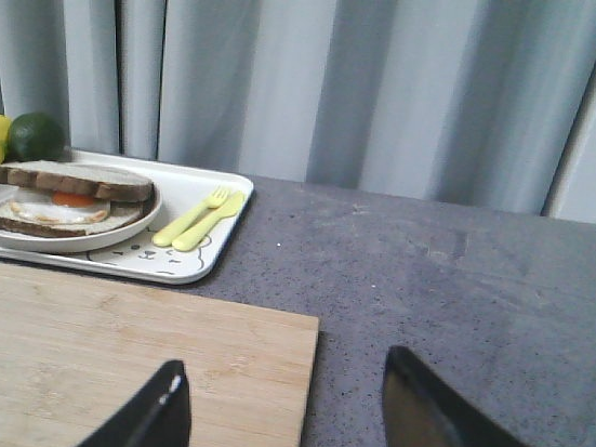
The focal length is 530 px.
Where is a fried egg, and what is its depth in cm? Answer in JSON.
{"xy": [51, 208], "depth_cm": 53.9}
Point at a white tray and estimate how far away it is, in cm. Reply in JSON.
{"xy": [135, 259], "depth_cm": 52.2}
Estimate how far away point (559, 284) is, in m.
0.563
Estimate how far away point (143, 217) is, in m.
0.562
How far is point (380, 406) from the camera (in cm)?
38.1
